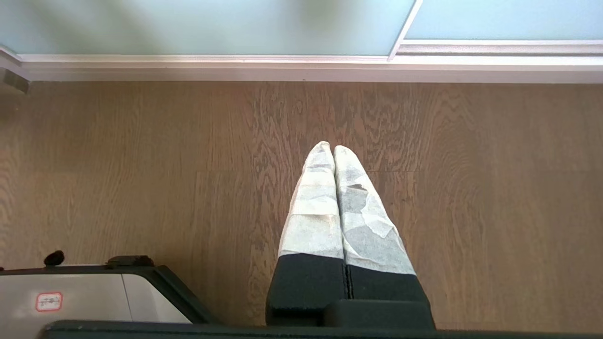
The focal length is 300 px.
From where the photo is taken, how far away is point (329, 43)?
620mm

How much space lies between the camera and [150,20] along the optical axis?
553mm

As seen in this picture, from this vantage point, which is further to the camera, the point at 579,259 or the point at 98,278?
the point at 579,259

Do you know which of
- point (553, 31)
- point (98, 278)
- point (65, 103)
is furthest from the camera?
point (65, 103)

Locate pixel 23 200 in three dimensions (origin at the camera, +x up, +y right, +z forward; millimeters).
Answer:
(-67, -643, 682)

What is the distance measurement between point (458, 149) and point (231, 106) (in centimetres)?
55.2

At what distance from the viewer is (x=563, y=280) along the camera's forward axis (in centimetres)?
66.2

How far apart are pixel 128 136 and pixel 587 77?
111.3 centimetres

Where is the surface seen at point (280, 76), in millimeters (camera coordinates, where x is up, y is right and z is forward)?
(229, -57, 725)

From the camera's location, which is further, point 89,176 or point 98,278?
point 89,176

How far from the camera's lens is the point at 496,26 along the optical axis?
0.57 metres

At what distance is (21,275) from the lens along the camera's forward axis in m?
0.40

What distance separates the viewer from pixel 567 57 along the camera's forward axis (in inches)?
26.74

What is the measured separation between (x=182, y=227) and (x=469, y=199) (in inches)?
25.86

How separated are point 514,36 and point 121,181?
35.38 inches

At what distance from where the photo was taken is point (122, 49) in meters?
0.64

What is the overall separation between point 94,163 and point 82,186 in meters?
0.06

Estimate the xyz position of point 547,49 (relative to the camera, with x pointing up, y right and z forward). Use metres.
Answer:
(0.259, 0.513, 0.632)

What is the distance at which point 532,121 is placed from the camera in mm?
727

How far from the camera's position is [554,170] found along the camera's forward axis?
0.71 m

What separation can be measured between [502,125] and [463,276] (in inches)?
14.55

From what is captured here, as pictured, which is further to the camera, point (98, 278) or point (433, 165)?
point (433, 165)

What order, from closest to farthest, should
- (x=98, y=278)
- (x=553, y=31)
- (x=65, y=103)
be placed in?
1. (x=98, y=278)
2. (x=553, y=31)
3. (x=65, y=103)
